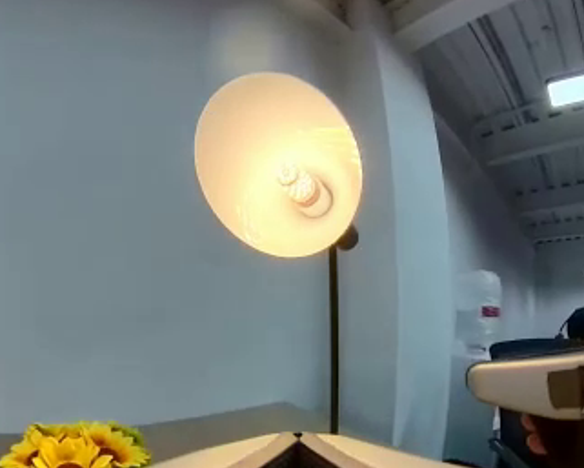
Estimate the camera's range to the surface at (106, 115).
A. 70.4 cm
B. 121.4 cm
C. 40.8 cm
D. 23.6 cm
A
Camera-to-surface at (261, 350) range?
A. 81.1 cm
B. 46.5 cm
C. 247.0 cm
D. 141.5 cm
A
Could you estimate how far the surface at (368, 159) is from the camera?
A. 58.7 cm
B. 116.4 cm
B
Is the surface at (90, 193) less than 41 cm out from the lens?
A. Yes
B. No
B
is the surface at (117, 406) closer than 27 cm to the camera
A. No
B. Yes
A
